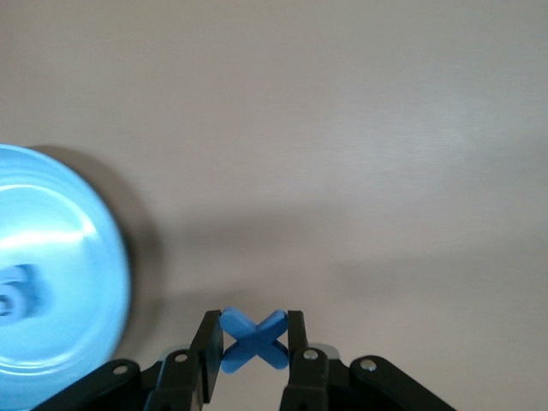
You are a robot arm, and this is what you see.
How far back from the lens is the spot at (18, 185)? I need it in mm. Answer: 254 mm
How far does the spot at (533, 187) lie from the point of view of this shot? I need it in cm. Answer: 23.1 cm
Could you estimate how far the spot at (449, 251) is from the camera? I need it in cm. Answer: 23.8 cm
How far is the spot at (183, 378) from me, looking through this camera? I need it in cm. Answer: 10.3 cm
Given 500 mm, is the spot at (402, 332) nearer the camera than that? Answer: yes
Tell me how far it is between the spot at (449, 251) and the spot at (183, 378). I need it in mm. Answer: 206 mm
